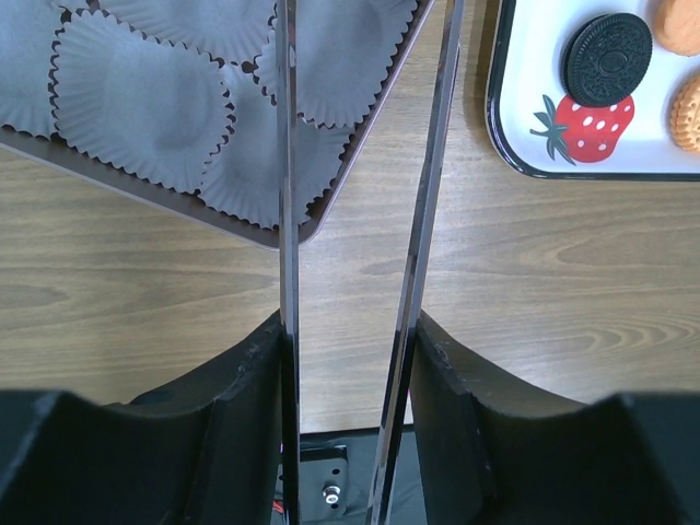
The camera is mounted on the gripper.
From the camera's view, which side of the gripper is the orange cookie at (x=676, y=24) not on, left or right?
left
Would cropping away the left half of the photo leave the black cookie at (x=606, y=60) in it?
yes
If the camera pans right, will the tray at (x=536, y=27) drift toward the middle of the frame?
yes
